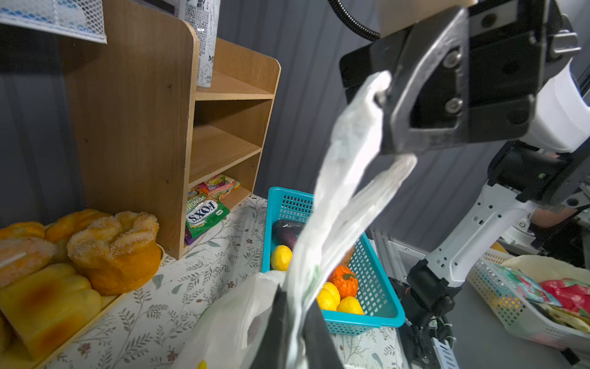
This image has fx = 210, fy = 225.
Which is further off, the surface at (519, 33) or the surface at (482, 276)?
Answer: The surface at (482, 276)
Which is further off, the surface at (151, 23) or the surface at (343, 277)?
Answer: The surface at (343, 277)
Which is further off, the surface at (157, 30) or the surface at (501, 48)?
Answer: The surface at (157, 30)
Please compute the straight-line distance between the surface at (157, 30) and the surface at (151, 23).
Answer: 11 mm
distance camera the surface at (477, 118)
Answer: 118 mm
Distance from the surface at (477, 118) to the surface at (519, 33)?
Answer: 40 mm
